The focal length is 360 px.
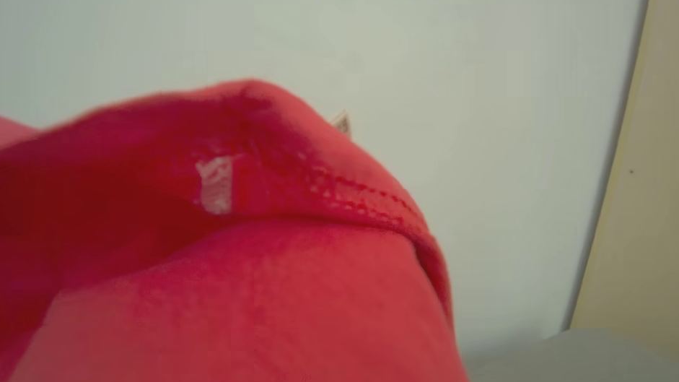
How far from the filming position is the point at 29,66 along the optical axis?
1.101 ft

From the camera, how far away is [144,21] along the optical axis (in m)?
0.374

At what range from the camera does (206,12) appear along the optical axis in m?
0.407

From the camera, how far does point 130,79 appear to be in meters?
0.379

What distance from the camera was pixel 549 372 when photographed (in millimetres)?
577

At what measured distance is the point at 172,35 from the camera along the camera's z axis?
392 millimetres

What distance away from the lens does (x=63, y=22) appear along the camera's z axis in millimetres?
340

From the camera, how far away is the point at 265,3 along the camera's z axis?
43.5 centimetres
